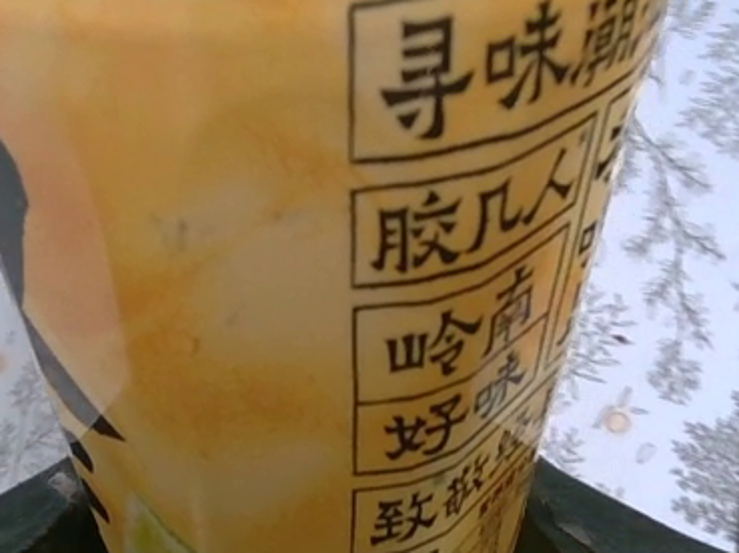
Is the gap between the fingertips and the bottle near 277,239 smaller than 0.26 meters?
Yes.
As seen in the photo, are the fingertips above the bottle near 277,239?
No.
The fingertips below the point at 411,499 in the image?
No.
